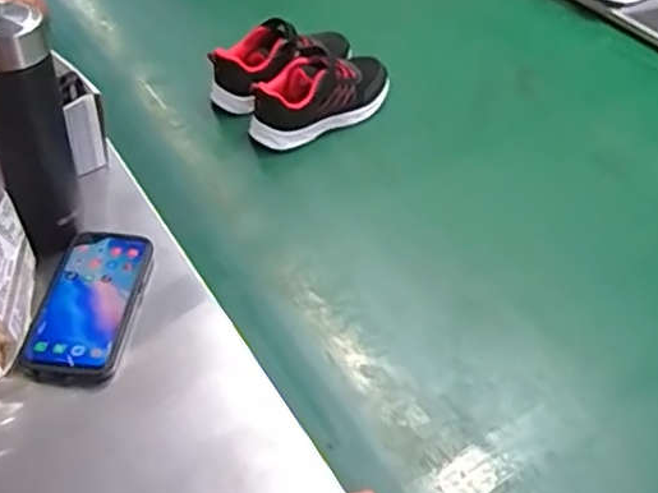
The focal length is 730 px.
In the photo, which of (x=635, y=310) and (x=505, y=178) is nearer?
(x=635, y=310)

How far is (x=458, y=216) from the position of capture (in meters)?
0.778

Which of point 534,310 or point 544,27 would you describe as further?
point 544,27

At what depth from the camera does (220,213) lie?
775 millimetres

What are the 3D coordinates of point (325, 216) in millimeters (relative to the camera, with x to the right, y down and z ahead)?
(-4, -32, 788)

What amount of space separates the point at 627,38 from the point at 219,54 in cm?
62.1

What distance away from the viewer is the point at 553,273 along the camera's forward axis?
2.355 ft

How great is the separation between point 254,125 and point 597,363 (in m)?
0.462

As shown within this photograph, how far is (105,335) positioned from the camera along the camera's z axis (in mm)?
607

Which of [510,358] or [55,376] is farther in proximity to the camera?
[510,358]

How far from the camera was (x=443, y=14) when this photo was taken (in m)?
1.122

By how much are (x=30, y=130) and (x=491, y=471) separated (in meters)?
0.482

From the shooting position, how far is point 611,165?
0.850 metres

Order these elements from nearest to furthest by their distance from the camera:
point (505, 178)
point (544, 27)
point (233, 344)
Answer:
point (233, 344)
point (505, 178)
point (544, 27)

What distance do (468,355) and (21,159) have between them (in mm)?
437

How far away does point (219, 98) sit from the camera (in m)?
0.903

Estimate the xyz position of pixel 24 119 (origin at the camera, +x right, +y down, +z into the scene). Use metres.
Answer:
(-0.264, -0.111, 0.623)

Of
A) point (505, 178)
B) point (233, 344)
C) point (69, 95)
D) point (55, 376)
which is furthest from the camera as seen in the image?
point (505, 178)

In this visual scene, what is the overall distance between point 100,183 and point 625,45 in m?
0.773

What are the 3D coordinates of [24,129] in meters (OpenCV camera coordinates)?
(-0.266, -0.102, 0.628)

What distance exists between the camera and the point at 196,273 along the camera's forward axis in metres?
0.691

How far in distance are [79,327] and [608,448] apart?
0.447 meters

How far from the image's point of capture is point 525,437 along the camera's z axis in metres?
0.603
